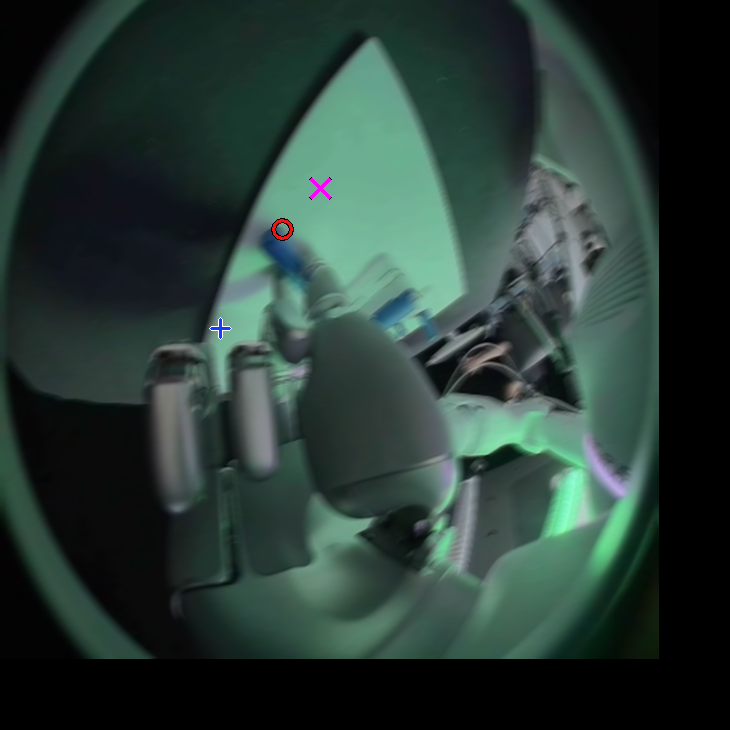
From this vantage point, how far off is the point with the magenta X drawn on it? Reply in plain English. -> Close to 9.4 centimetres.
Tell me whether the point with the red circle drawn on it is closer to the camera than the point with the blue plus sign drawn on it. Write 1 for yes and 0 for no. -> 1
